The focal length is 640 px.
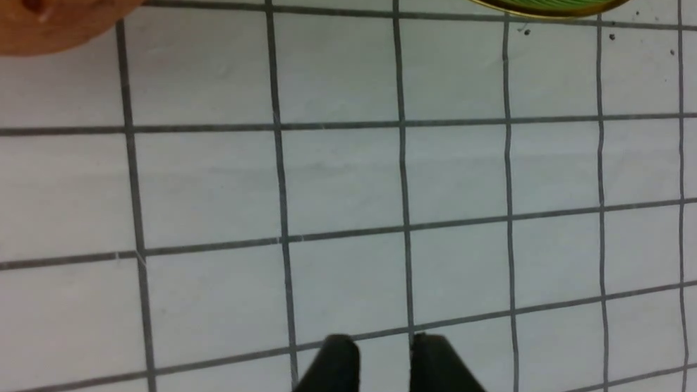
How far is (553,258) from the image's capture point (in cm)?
27.3

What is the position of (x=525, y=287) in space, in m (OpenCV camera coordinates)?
(0.075, 0.039, 0.268)

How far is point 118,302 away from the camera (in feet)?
0.686

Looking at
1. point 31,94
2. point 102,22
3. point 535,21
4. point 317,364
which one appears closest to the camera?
point 317,364

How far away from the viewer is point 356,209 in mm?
238

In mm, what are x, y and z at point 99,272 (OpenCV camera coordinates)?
(-79, 25, 207)

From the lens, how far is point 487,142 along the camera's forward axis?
25.7cm

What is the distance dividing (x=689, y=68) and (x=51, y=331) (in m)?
0.288

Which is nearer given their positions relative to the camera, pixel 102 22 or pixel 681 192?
pixel 102 22

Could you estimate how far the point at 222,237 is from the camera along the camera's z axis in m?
0.220

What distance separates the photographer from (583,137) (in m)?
0.275

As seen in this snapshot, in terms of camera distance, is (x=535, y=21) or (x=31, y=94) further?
(x=535, y=21)

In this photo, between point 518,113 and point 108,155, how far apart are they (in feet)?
0.518

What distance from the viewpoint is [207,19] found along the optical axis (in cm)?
21.5

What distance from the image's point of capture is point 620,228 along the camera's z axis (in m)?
0.286

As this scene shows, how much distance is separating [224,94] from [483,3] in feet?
0.296

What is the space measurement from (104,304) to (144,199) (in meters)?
0.036

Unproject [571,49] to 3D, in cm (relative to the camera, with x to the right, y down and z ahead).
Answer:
(9.4, -6.2, 27.0)

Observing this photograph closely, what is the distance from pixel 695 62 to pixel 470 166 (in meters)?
0.132

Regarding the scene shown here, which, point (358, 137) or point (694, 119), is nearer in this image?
point (358, 137)

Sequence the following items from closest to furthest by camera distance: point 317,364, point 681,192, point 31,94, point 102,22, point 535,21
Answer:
1. point 317,364
2. point 102,22
3. point 31,94
4. point 535,21
5. point 681,192

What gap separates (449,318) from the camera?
254 millimetres

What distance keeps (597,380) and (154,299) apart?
19.9 centimetres
